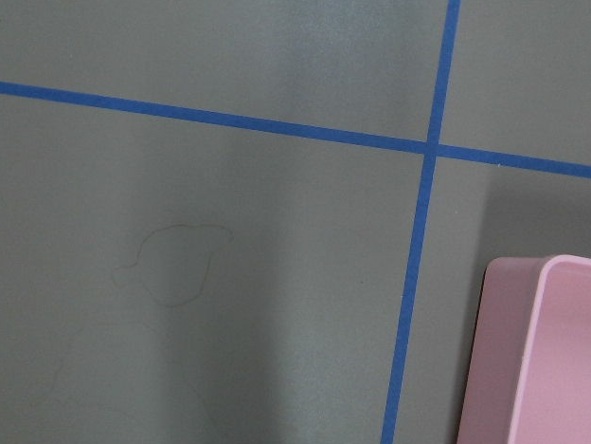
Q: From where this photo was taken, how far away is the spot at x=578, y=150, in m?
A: About 0.355 m
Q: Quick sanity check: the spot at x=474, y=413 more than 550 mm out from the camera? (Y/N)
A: N
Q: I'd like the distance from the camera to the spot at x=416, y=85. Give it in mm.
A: About 359 mm
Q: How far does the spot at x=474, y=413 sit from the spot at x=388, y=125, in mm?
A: About 232 mm
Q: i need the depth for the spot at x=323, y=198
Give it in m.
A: About 0.362 m
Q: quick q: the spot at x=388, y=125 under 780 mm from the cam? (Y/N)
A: Y
